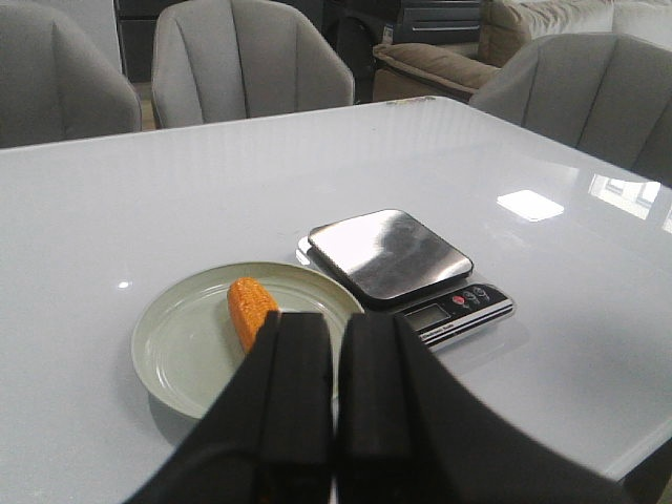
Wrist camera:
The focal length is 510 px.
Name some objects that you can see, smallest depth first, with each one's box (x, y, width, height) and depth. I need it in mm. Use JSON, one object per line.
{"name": "light green plate", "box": [131, 262, 232, 156], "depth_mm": 440}
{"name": "digital kitchen scale", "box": [299, 209, 217, 136], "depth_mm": 528}
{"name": "gray upholstered chair", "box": [0, 1, 141, 146], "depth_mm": 1016}
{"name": "gray upholstered chair", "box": [469, 34, 203, 152], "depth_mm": 1148}
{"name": "gray upholstered chair", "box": [152, 0, 202, 128], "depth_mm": 1202}
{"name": "brown cushion", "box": [374, 43, 124, 50], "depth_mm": 1826}

